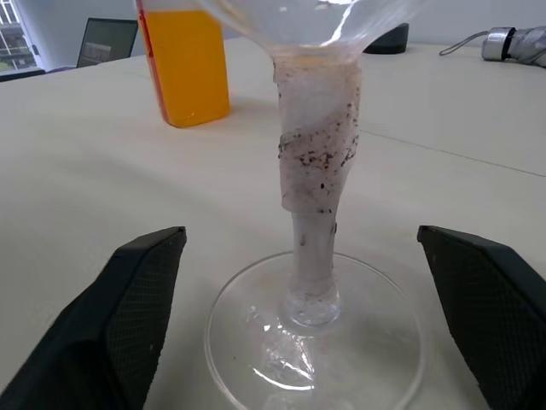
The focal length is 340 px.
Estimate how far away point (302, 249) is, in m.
0.10
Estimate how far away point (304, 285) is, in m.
0.11
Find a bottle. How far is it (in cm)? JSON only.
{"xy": [182, 36], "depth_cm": 25.9}
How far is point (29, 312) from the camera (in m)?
0.13
